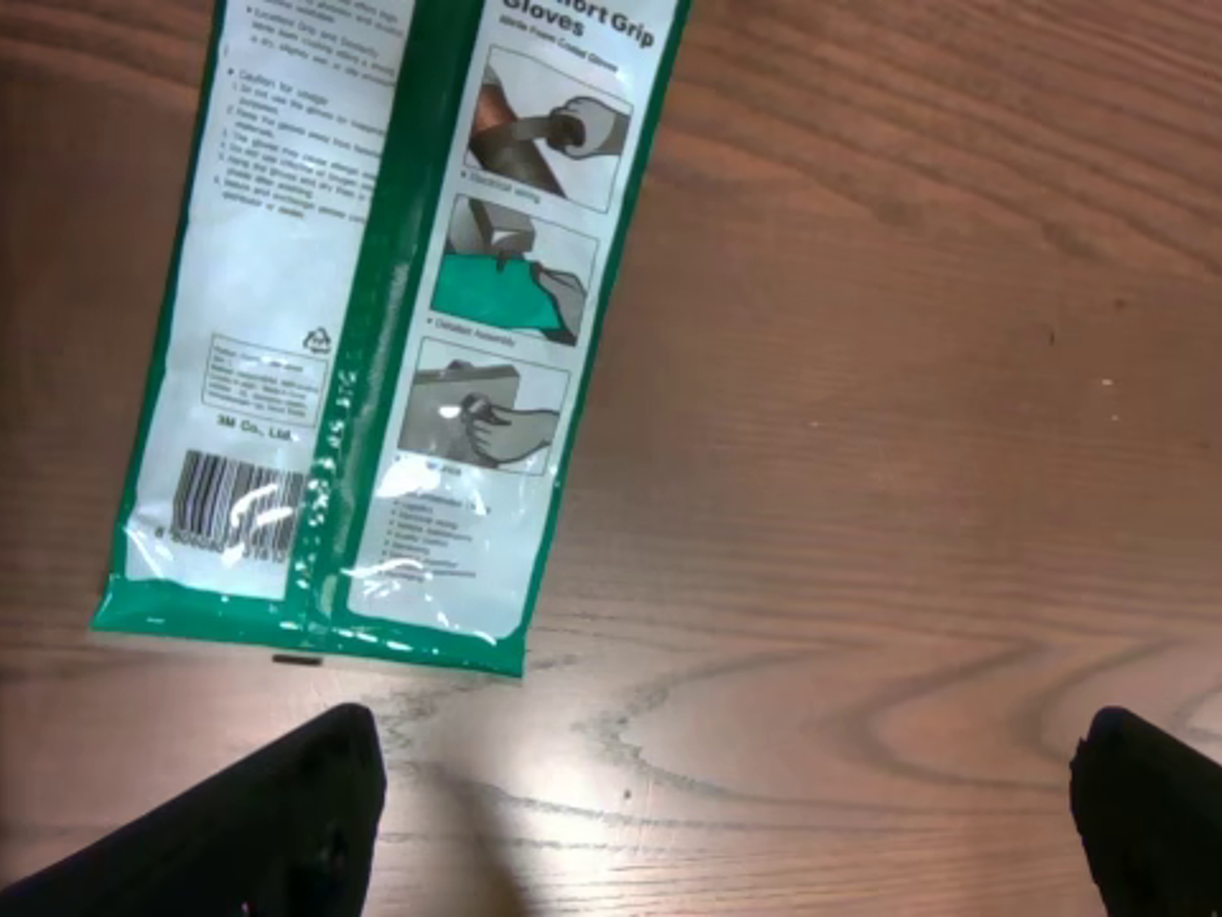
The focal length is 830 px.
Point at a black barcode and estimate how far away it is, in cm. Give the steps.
Pixel: (238, 497)
Edges: (226, 552), (245, 464)
Apparent size = sqrt((245 - 226)^2 + (552 - 464)^2) = 90 px
Real size: about 3.0 cm
Distance = focal length * real size / apparent size = 830 * 3.0 / 90 = 27.7 cm
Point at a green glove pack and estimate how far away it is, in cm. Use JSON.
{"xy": [423, 128], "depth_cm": 25.9}
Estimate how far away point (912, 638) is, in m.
0.374
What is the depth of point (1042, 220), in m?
0.349
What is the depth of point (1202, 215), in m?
0.374
